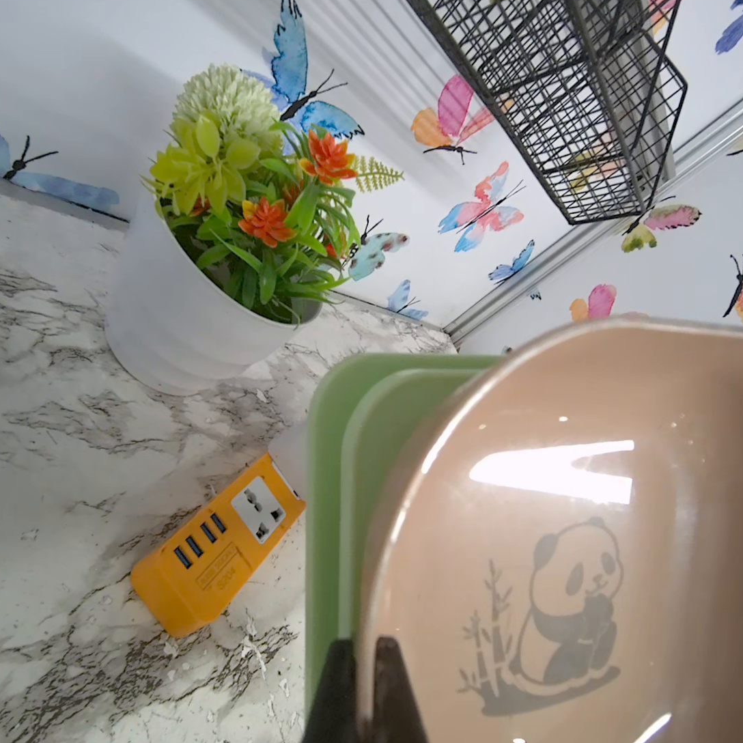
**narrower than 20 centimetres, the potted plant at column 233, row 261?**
Yes

